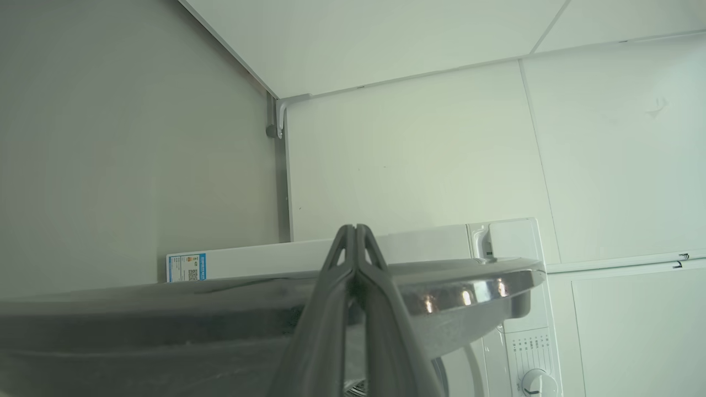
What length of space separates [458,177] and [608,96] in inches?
23.32

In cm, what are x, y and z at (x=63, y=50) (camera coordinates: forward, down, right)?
(54.9, -31.0, -63.3)

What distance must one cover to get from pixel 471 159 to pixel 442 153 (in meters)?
0.098

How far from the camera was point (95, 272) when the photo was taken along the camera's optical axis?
0.532 meters

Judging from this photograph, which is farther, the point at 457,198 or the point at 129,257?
the point at 457,198

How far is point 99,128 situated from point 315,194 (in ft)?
2.050

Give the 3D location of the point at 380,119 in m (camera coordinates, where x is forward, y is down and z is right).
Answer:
(1.006, -0.269, 0.105)

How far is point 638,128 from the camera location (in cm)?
85.7

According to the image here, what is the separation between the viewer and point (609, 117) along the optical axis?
34.61 inches

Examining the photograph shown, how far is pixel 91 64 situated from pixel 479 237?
93.7 cm

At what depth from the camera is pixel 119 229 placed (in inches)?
23.88

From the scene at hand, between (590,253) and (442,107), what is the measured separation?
661 mm

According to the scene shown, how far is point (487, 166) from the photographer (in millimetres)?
901

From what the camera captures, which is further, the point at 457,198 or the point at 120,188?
the point at 457,198

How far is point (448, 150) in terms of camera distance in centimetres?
93.4

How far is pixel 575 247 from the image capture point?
0.818 meters

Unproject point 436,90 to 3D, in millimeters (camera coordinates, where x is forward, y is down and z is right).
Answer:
(978, -367, 305)

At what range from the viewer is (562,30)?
0.793m

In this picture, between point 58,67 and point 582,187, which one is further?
point 582,187

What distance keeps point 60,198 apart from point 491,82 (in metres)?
1.213

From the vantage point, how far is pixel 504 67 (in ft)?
3.098
